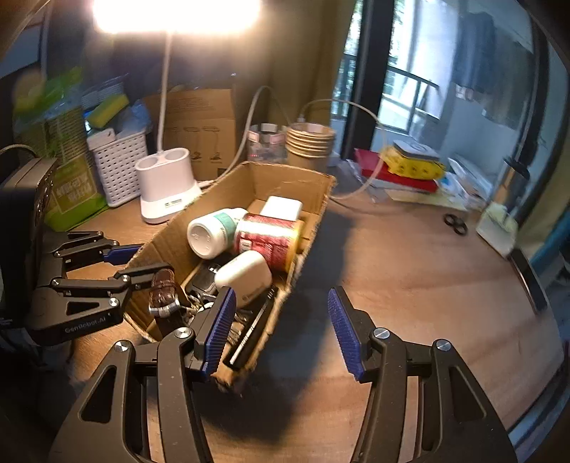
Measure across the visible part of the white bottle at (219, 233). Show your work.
True size: about 4.1 cm
Edges: (212, 212), (225, 250)
Apparent size = sqrt((225 - 212)^2 + (250 - 212)^2) = 40 px
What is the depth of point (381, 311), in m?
0.211
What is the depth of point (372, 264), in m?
0.261
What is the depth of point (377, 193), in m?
0.387
